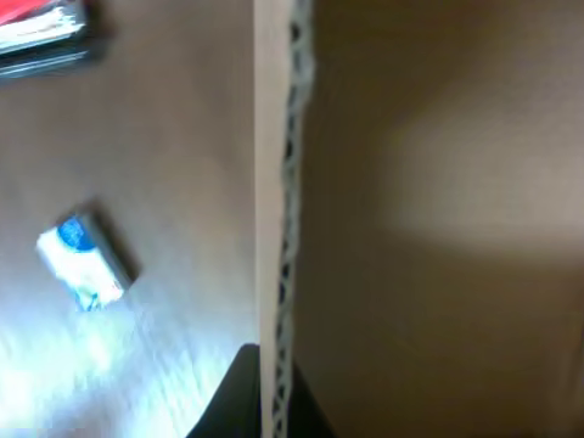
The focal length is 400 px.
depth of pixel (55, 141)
It's roughly 216 millimetres from the lens.
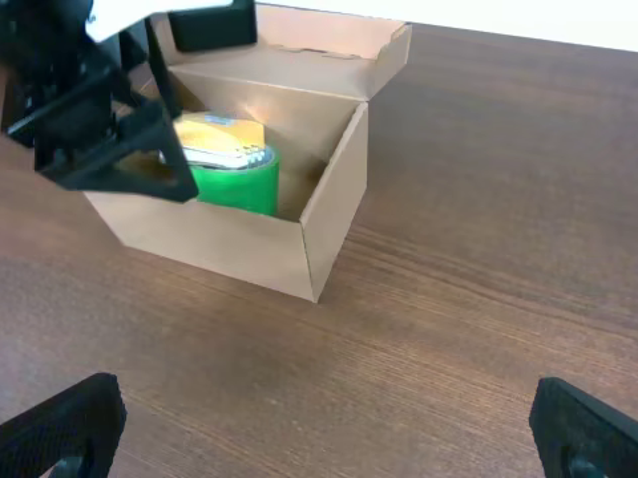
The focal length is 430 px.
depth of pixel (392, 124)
It's roughly 477 millimetres from the lens.
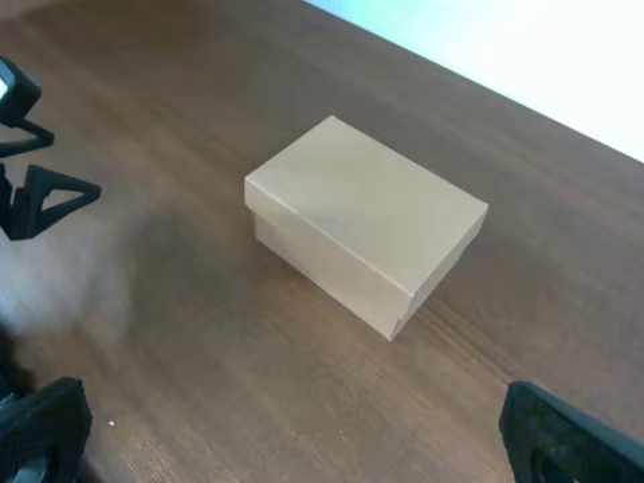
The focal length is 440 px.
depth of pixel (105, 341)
It's roughly 426 millimetres from the lens.
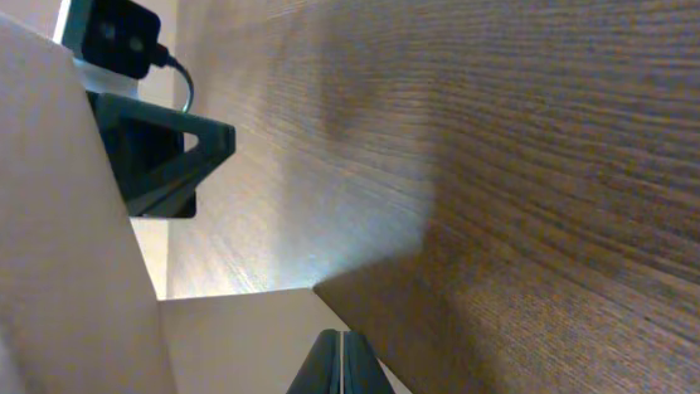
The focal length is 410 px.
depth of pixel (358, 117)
It's roughly 230 millimetres from the lens.
